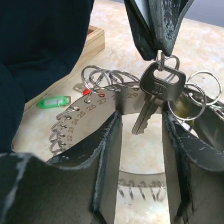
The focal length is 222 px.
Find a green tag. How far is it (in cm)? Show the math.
Pixel: (54, 102)
Edge pixels: (36, 104), (70, 100)
Span in the image = √((70 − 36)² + (104 − 100)²) = 34 px
True span ≈ 5.7 cm
Distance = focal length × true span ÷ span in the image = 222 × 5.7 ÷ 34 = 37.2 cm
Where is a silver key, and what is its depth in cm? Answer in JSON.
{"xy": [156, 89], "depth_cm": 12.6}
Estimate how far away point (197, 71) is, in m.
0.482
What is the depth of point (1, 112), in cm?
28.0
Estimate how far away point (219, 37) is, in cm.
62.5
